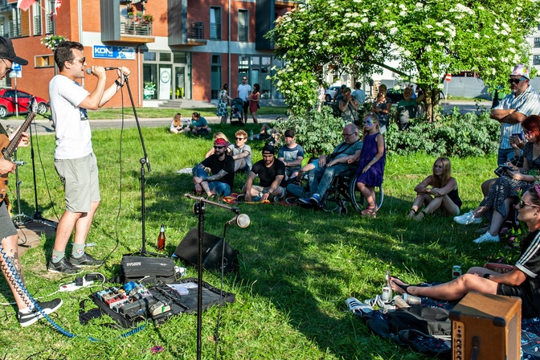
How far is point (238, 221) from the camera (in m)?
3.322
